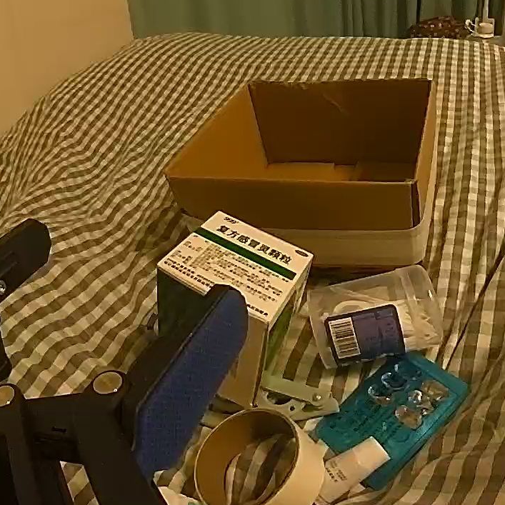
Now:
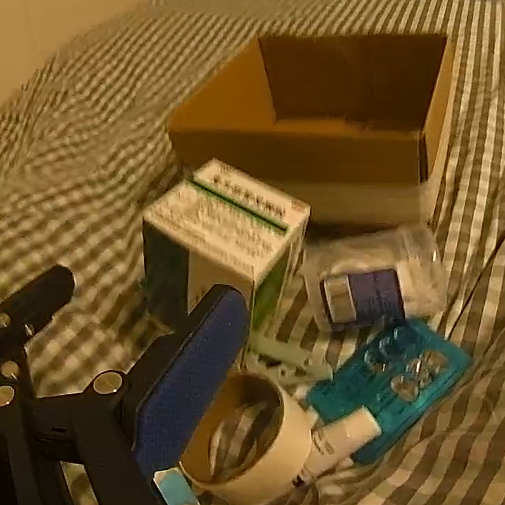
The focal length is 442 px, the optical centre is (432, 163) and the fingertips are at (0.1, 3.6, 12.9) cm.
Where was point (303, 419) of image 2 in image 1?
[316, 451]
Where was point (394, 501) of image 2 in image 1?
out of view
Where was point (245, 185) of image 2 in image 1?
[251, 234]
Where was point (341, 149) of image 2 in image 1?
[336, 196]
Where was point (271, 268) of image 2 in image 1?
[281, 311]
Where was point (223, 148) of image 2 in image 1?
[223, 197]
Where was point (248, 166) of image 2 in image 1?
[248, 215]
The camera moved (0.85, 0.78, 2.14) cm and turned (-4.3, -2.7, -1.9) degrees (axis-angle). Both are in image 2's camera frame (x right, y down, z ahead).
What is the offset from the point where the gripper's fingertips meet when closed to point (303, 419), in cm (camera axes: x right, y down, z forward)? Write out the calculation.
In image 1: (316, 451)
Lens distortion: too large to triangulate
Depth ≈ 22.3 cm
Right of the camera ≈ -7.6 cm
Down from the camera ≈ 15.3 cm
Offset = (right, down, depth) - fingertips = (-7.6, 15.3, 22.3) - (0.1, 3.6, 12.9) = (-7.7, 11.7, 9.4) cm
Would closing now pinch that exact spot? no
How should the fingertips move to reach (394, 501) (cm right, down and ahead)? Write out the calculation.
In image 1: out of view, so can't triangulate
Depth ≈ 15.3 cm
Right of the camera ≈ -1.7 cm
Down from the camera ≈ 15.0 cm
Offset = (right, down, depth) - fingertips = (-1.7, 15.0, 15.3) - (0.1, 3.6, 12.9) = (-1.8, 11.4, 2.4) cm
Would closing now pinch that exact spot? no
